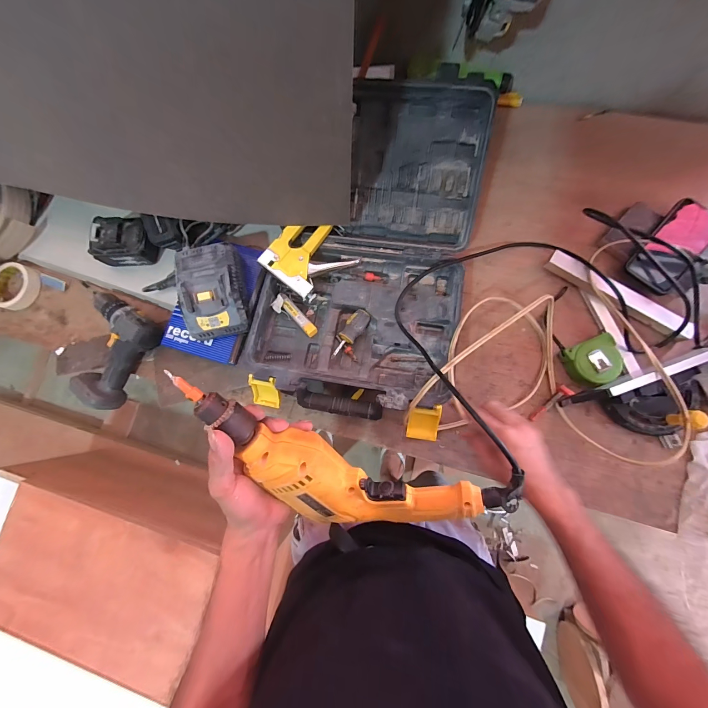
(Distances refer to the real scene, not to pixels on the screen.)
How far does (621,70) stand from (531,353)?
0.497 metres

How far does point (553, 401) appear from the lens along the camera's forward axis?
1.704ft

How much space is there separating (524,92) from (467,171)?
25.3 cm

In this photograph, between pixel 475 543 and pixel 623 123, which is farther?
pixel 623 123

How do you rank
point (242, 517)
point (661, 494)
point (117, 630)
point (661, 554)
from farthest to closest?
point (661, 554)
point (117, 630)
point (661, 494)
point (242, 517)

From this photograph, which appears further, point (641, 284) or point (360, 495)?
point (641, 284)

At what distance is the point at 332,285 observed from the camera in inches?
22.13

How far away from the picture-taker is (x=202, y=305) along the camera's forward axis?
50.2 cm

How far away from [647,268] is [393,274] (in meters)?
0.430

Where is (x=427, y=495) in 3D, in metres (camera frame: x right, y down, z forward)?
(0.083, 0.159, 0.352)

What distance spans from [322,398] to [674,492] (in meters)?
0.579

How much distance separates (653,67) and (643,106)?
6.6cm

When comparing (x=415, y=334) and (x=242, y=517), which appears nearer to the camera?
(x=242, y=517)

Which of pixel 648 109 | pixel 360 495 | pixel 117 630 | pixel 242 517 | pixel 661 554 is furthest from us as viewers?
pixel 661 554

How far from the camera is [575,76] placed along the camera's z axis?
559mm

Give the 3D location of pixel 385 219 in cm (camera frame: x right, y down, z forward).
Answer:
(5.7, -24.3, 56.5)

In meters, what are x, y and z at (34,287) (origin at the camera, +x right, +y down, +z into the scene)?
(-0.678, -0.142, 0.665)

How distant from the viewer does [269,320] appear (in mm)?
566

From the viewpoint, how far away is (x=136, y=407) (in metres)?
1.524

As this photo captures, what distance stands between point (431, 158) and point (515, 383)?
1.340 ft

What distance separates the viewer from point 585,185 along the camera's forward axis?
0.577 meters

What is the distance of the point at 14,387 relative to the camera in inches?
62.98

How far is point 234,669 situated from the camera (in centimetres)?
30.9
